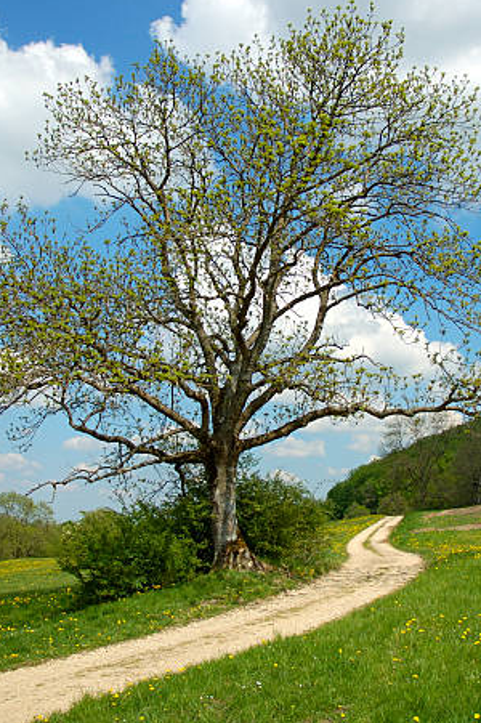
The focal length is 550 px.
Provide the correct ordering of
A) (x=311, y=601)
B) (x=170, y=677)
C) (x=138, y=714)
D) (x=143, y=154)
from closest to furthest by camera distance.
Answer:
(x=138, y=714), (x=170, y=677), (x=311, y=601), (x=143, y=154)

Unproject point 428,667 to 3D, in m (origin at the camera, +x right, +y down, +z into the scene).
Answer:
(2.18, 3.52, 6.41)

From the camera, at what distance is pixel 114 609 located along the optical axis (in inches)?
501

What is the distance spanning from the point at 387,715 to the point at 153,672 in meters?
3.98

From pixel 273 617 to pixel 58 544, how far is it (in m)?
5.91

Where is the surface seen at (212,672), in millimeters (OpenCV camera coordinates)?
(-350, 4019, 7376)

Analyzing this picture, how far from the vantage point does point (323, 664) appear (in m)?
7.15

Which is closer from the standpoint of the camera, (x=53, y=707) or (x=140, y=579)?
(x=53, y=707)

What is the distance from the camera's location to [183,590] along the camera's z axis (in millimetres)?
13950

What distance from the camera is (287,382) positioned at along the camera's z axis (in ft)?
47.5

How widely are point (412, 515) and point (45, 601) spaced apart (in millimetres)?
53991

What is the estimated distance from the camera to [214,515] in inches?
638

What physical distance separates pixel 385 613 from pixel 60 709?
18.1ft

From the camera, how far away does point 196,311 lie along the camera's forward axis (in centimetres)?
1583

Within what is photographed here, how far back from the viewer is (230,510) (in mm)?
16253

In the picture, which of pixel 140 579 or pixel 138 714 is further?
pixel 140 579

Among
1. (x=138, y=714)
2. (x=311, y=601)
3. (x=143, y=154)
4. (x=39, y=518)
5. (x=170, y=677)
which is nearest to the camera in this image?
(x=138, y=714)

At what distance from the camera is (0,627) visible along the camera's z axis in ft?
41.6

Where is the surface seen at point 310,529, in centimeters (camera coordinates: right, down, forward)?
(238, 565, 1872)

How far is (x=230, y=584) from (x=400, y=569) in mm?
6280

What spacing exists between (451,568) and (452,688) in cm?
990

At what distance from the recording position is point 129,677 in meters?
8.03
